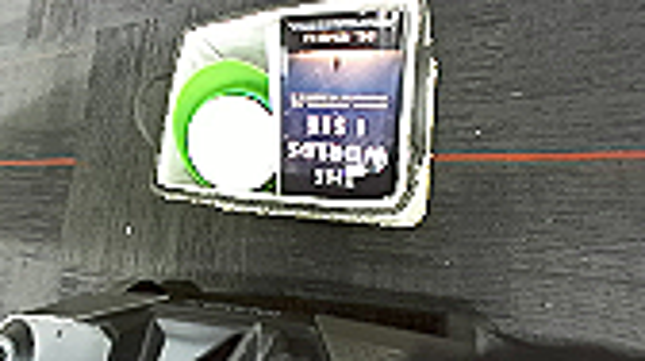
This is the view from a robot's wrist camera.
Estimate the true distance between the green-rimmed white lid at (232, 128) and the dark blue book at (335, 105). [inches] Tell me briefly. Around 6.8 inches.
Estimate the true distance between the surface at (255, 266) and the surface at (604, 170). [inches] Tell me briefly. Around 22.2 inches.
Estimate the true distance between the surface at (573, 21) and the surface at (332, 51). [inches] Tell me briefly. Around 15.2 inches.
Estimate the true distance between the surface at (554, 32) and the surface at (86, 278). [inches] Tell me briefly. Around 41.1 inches.
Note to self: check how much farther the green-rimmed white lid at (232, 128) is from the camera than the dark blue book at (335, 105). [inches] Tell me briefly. Roughly 3.1 inches farther from the camera.
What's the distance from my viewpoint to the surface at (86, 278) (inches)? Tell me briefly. 30.7 inches, roughly.
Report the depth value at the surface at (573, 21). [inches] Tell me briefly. Somewhere near 19.7 inches.
